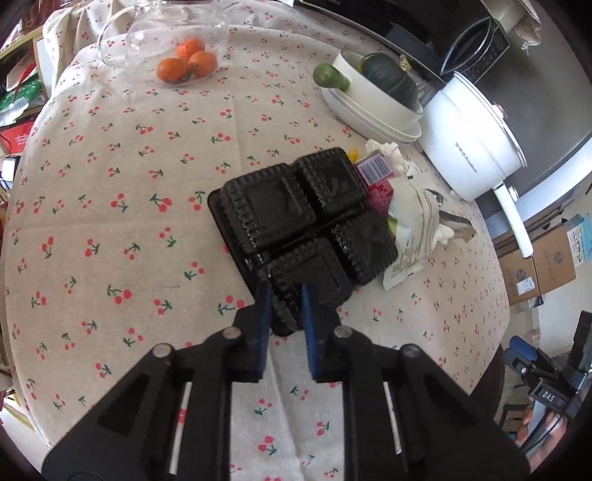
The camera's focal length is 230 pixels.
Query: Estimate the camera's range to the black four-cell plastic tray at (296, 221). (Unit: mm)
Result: approx. 136 mm
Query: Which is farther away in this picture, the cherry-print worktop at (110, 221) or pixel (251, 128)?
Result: pixel (251, 128)
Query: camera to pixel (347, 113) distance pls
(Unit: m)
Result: approx. 0.25 m
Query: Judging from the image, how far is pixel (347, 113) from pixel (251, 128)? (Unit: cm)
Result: approx. 12 cm
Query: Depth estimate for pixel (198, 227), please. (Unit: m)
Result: approx. 0.16 m
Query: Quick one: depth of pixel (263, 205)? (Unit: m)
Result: approx. 0.13 m
